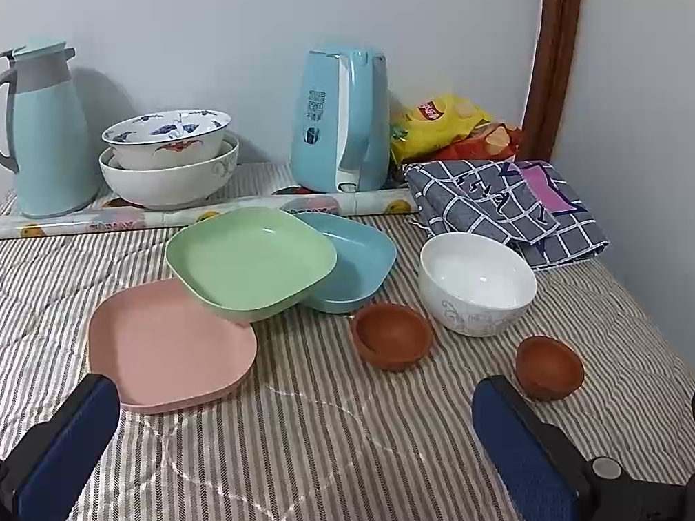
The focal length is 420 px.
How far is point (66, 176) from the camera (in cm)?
52.4
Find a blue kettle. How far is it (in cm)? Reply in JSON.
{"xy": [339, 127], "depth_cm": 53.5}
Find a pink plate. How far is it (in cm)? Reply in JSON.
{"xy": [167, 351], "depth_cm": 36.1}
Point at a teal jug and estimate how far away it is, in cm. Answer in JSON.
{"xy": [49, 156], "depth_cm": 49.4}
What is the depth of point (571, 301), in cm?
43.9
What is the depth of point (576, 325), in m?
0.41
